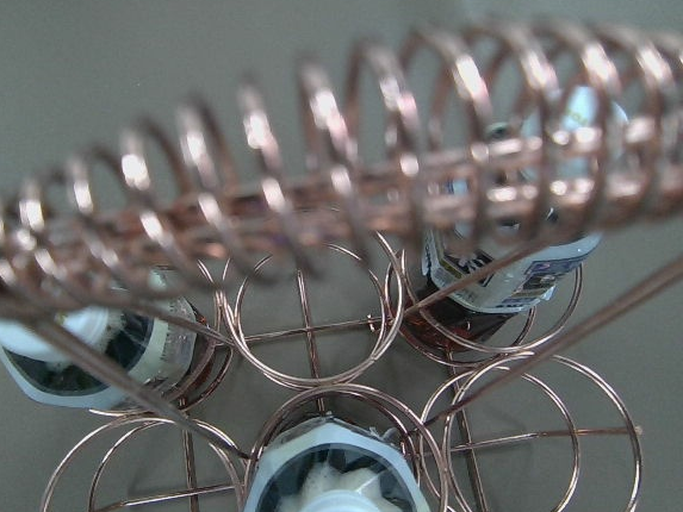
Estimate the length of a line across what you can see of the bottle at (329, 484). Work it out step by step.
True span ≈ 5.6 cm
Edges: (252, 484), (417, 484)
Apparent span = 417 - 252 = 165 px
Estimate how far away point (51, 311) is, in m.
0.085
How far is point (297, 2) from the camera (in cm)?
44.1
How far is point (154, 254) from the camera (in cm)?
8.6
